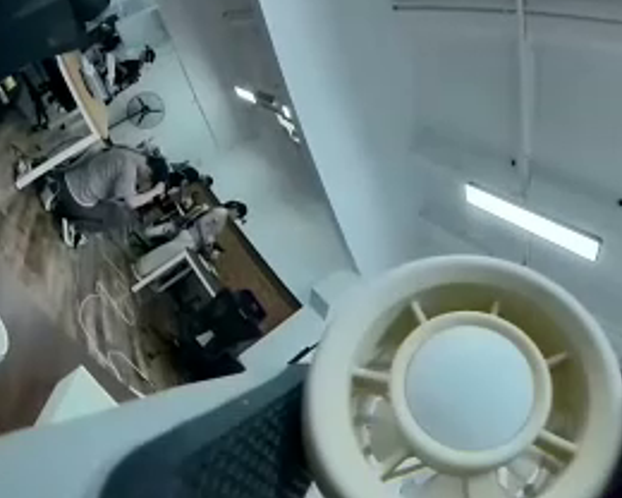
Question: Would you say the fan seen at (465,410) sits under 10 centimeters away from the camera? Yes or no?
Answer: yes

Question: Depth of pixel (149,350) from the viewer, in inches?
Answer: Roughly 132.2 inches from the viewpoint.

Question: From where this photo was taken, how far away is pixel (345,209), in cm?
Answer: Close to 382.8 centimeters.

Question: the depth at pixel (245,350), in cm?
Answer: Looks like 427.8 centimeters.

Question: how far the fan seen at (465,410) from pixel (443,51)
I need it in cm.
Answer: Roughly 349.0 centimeters in a straight line.

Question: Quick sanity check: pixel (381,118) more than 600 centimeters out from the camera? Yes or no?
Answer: no

